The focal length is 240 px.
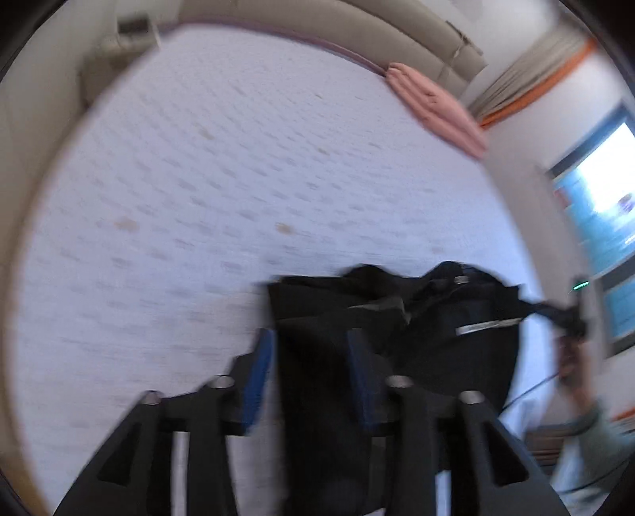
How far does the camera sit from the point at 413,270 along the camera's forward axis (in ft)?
1.381

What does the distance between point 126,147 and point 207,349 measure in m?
0.340

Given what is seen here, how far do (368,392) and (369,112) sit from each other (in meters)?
0.821

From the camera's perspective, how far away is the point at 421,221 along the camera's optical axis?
50.1cm

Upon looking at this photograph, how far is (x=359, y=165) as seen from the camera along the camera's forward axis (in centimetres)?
48.3

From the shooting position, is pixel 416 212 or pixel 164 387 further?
pixel 416 212

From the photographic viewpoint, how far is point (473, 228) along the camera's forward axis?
25.35 inches

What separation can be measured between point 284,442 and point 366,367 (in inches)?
8.35

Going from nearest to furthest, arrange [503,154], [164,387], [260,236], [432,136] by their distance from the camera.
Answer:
[164,387], [260,236], [432,136], [503,154]

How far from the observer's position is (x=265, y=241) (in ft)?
1.035

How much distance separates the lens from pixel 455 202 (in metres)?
0.652

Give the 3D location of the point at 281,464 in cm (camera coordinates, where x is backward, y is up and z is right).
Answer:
(-20.9, -21.6, -3.6)

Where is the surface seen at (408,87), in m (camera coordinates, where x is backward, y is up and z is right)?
(-0.905, 0.910, 0.475)

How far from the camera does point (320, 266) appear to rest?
337 mm

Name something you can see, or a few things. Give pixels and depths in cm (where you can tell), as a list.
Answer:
- floral bed quilt (198,178): 30.8 cm
- window (603,210)
- folded pink blanket (432,106): 83.4 cm
- black jacket (397,325)
- beige headboard (317,35)
- nightstand (106,68)

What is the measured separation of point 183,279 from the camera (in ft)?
0.822

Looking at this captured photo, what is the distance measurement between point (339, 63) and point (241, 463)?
1.365m

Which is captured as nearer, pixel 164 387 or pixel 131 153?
pixel 164 387
